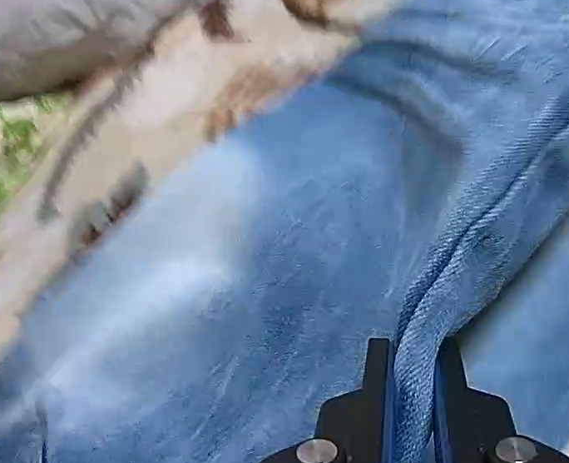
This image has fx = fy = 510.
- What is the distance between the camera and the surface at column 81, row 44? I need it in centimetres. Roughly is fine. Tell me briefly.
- The estimated depth of the surface at column 81, row 44 from the camera is 49 centimetres.
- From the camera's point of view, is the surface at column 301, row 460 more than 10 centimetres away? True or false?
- False
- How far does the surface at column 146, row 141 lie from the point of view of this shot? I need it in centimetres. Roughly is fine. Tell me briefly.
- The surface at column 146, row 141 lies at roughly 40 centimetres from the camera.
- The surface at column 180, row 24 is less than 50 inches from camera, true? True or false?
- True
